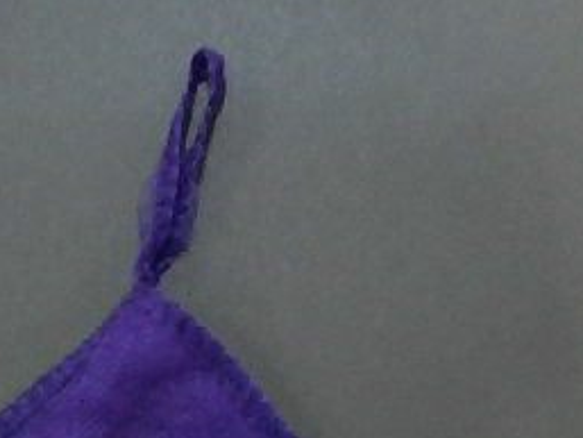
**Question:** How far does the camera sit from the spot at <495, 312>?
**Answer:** approx. 215 mm

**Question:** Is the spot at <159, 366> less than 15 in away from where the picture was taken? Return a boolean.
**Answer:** true

